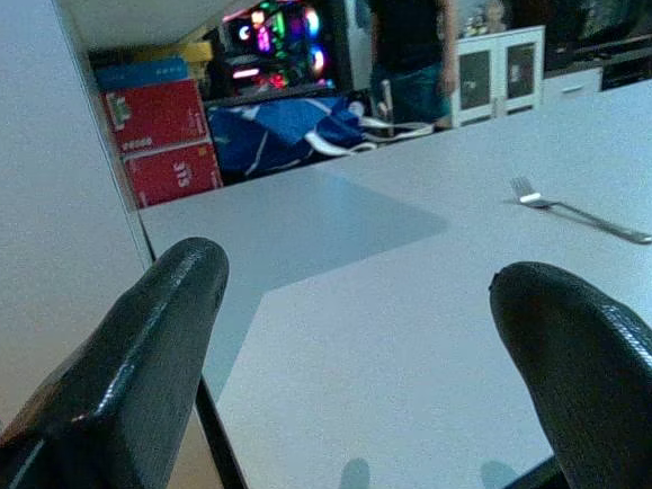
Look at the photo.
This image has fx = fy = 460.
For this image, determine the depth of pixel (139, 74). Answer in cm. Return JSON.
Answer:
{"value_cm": 79.8}
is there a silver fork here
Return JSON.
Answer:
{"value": true}
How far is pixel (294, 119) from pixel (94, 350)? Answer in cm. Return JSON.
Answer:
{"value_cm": 96.4}
